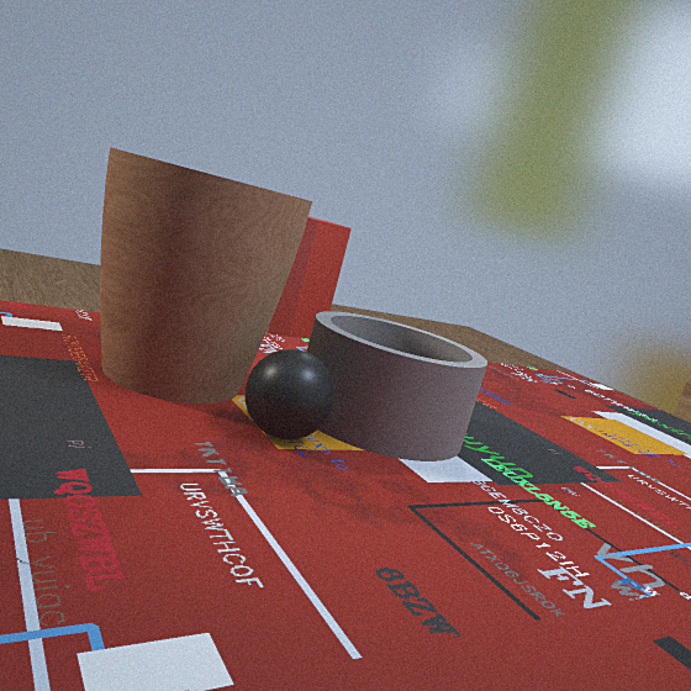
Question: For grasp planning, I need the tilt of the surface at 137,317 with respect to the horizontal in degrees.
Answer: 81

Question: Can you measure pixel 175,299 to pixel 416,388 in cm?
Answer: 11.3

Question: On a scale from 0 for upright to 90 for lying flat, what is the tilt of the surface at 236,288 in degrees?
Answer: 7

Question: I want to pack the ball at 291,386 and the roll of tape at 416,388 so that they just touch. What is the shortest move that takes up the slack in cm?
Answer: 0.6

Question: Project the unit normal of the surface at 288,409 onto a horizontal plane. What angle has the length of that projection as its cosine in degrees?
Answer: 1

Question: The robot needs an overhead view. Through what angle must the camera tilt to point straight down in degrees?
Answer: 78

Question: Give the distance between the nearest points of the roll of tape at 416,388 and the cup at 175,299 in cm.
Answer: 2.0

